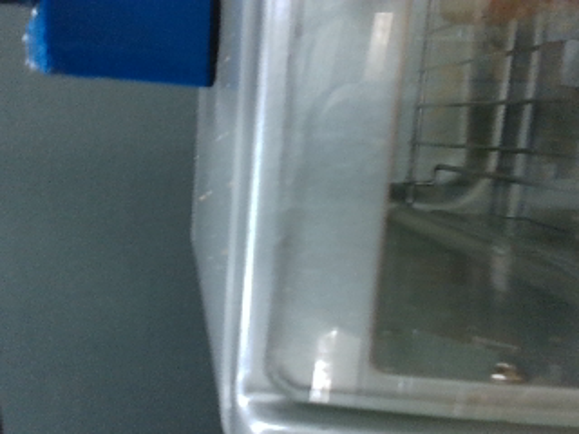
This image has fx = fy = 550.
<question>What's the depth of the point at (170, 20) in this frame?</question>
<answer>13.2 cm</answer>
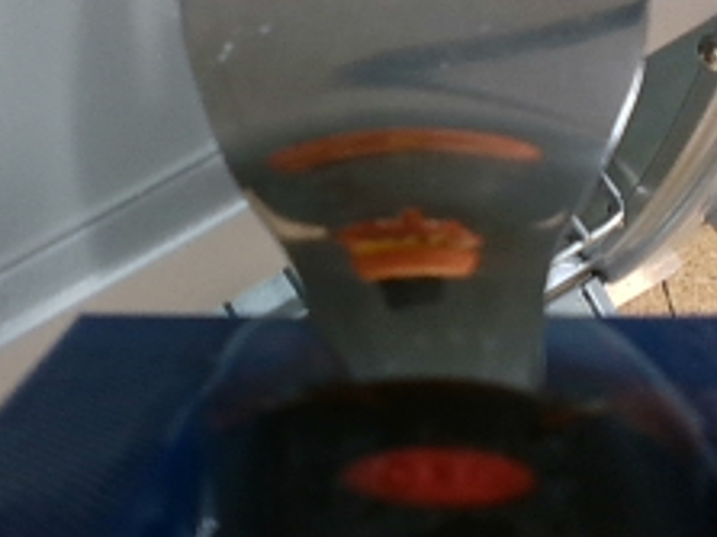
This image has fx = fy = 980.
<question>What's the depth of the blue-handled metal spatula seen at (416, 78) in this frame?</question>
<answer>9.2 cm</answer>
